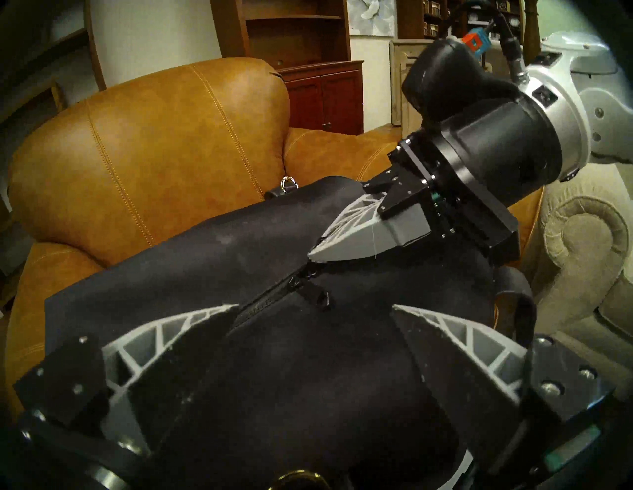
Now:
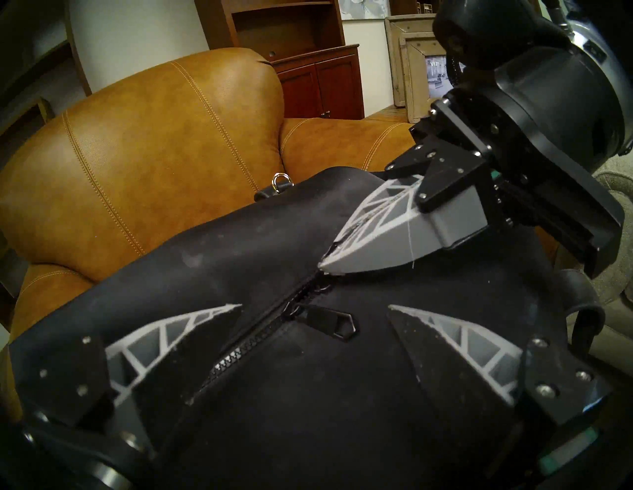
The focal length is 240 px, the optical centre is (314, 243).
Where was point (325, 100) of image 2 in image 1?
[327, 112]
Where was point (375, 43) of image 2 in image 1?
[379, 61]
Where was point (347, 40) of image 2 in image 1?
[353, 55]
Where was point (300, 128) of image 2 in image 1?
[303, 138]
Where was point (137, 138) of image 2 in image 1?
[155, 134]
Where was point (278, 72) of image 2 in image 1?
[285, 81]
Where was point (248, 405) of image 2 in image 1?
[269, 328]
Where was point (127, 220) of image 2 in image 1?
[140, 208]
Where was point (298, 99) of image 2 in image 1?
[302, 108]
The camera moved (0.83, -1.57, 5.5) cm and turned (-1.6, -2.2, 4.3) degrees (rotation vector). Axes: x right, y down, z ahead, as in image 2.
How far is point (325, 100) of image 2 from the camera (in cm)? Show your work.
In image 1: (327, 112)
Lens distortion: small
With the camera's turn undone = (327, 112) rotated by (1.6, 2.2, -4.3) degrees = (326, 102)
Disparity in y = 102 - 100 = 2 px, too small to triangulate
Estimated depth ≈ 150.8 cm
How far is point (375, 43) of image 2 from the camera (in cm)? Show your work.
In image 1: (379, 61)
Lens distortion: too large to triangulate
Estimated depth ≈ 209.5 cm
